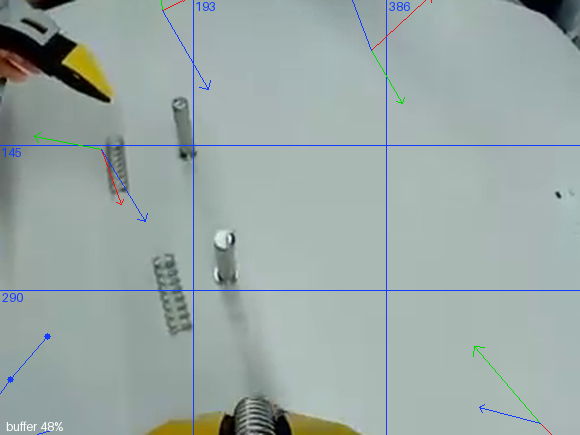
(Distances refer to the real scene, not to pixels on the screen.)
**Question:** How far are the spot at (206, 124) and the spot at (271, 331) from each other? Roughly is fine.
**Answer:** About 20 centimeters.

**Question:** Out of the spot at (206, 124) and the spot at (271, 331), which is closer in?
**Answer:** The spot at (271, 331).

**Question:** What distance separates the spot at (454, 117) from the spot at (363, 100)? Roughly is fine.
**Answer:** About 12 centimeters.

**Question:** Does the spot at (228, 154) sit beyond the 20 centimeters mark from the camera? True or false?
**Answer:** True.

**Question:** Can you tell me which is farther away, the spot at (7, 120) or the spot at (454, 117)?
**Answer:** The spot at (454, 117).

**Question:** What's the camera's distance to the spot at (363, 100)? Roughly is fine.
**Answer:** About 39 centimeters.

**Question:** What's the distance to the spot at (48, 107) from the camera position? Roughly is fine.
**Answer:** About 31 centimeters.

